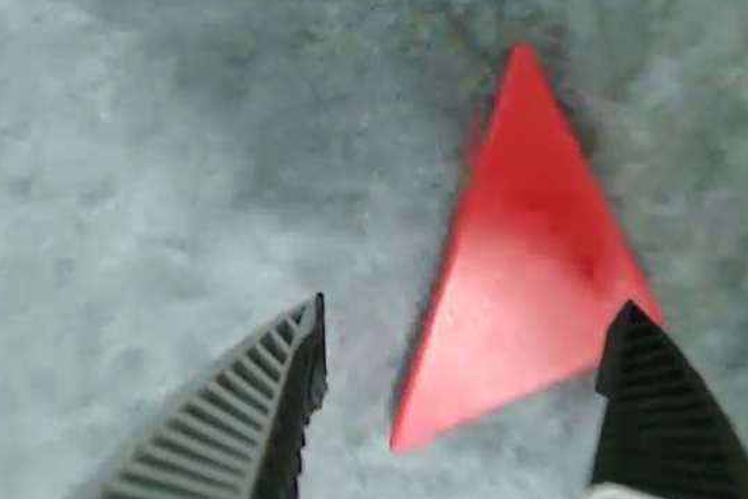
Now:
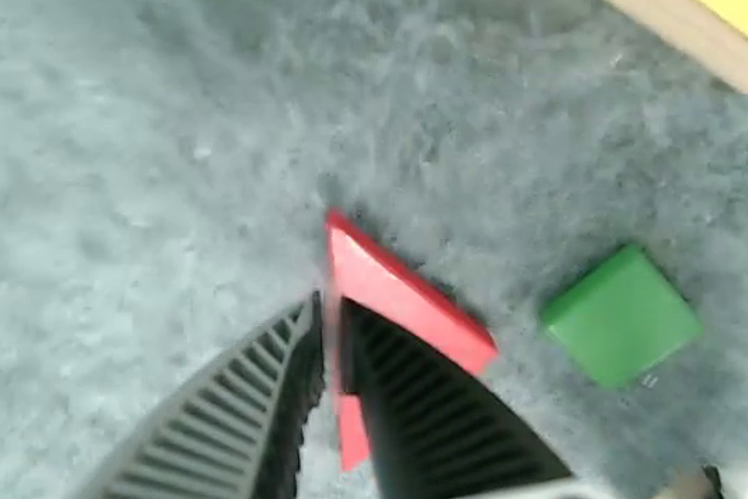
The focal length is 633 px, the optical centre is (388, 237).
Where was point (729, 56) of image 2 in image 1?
out of view
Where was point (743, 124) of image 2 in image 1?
out of view
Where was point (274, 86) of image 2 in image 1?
[632, 144]
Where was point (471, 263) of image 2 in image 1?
out of view
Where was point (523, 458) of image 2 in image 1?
on the gripper
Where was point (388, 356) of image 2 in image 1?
on the gripper
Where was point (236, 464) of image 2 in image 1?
on the gripper
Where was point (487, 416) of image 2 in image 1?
on the gripper
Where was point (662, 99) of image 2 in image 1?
out of view
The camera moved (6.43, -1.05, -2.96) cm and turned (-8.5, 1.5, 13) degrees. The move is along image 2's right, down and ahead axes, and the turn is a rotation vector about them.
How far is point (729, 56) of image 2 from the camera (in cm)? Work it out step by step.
Same point in image 1: out of view, so can't triangulate
Depth ≈ 15.2 cm
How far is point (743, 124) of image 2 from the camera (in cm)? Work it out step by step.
Same point in image 1: out of view, so can't triangulate
Depth ≈ 16.4 cm
